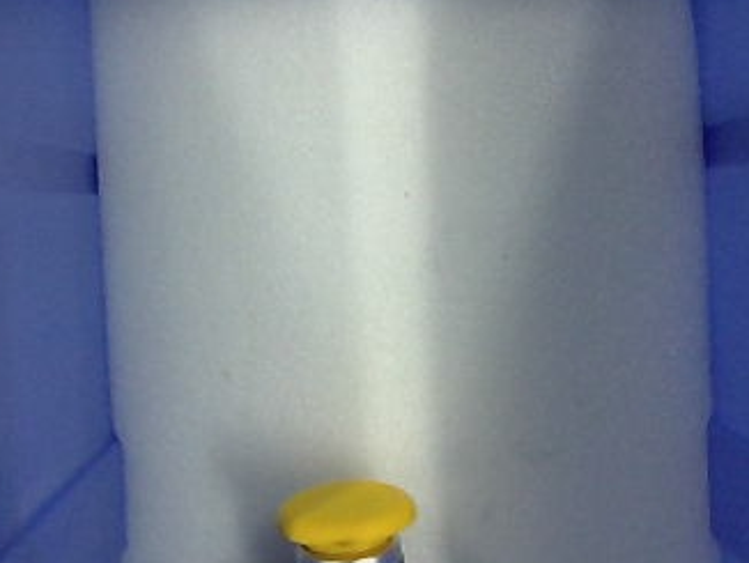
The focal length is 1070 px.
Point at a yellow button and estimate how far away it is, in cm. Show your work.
Pixel: (343, 520)
Edges: (281, 520), (412, 520)
Apparent size = 412 − 281 = 131 px
True size ≈ 3.5 cm
Depth = focal length × true size ÷ apparent size = 1070 × 3.5 ÷ 131 = 28.6 cm
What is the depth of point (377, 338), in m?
0.309
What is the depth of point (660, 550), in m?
0.306
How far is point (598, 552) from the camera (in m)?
0.307
